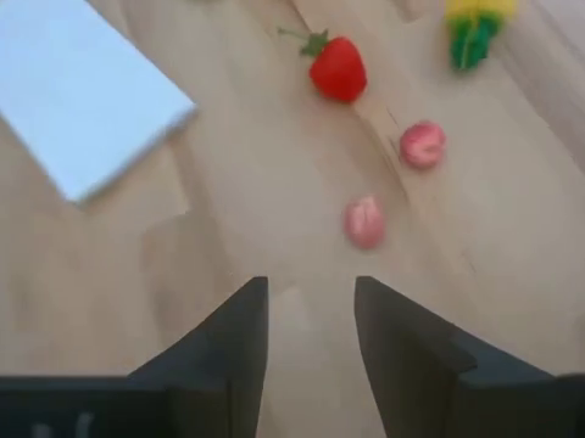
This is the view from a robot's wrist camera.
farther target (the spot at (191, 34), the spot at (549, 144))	spot at (191, 34)
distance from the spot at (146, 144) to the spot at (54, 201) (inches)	3.3
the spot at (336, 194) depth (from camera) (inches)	10.8
